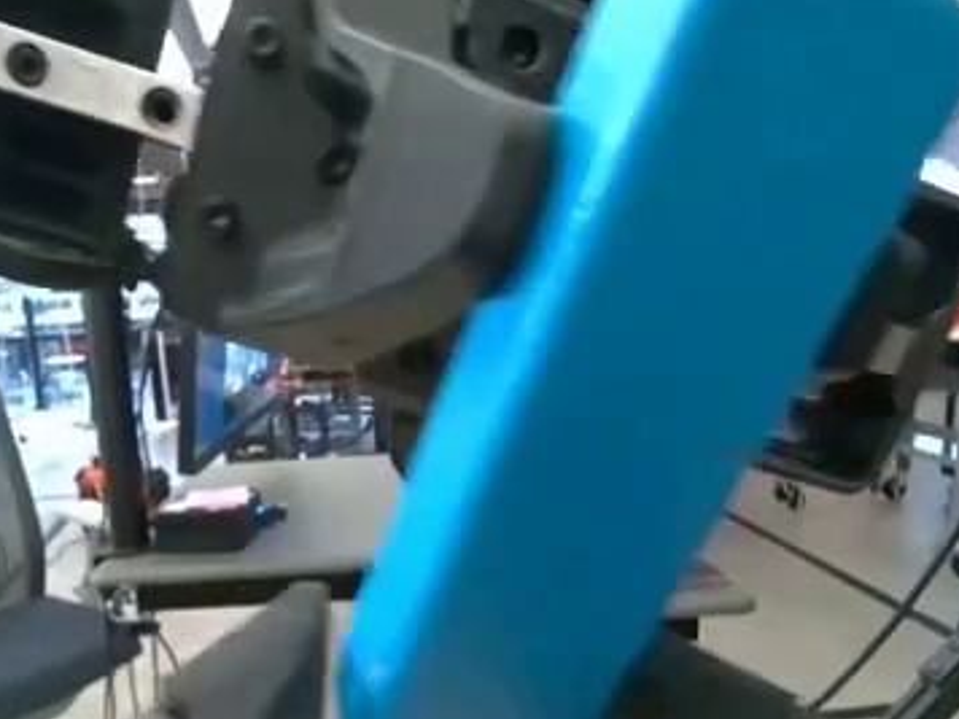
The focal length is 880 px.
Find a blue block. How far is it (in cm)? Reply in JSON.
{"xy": [761, 98], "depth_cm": 6.1}
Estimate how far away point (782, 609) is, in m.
3.295
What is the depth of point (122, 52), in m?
0.139
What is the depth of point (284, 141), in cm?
12.3
